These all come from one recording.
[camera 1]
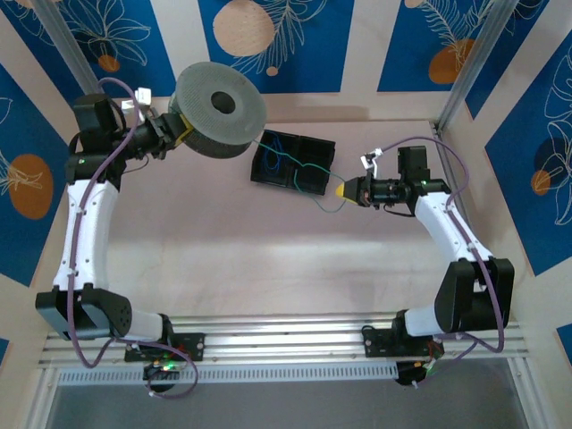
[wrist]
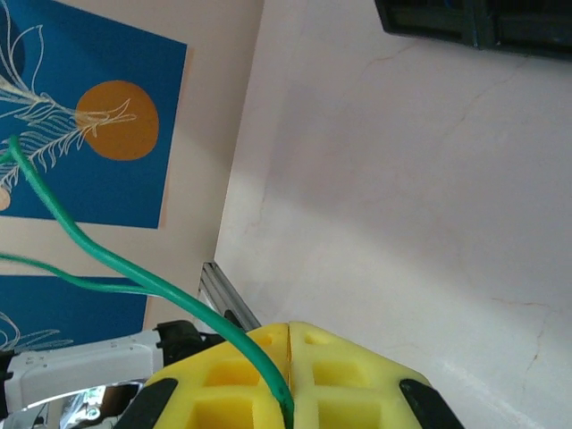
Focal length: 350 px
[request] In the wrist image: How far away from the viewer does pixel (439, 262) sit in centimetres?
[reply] Around 30.3 centimeters.
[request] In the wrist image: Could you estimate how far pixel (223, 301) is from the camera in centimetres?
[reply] 74.8 centimeters from the camera.
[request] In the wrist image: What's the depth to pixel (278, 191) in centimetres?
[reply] The camera is 58.2 centimeters from pixel (278, 191).
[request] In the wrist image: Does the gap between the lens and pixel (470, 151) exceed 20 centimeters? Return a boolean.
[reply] true
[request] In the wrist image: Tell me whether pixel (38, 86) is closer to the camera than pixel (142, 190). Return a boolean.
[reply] true
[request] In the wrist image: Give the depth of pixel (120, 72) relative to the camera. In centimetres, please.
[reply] 70.5 centimeters or so.
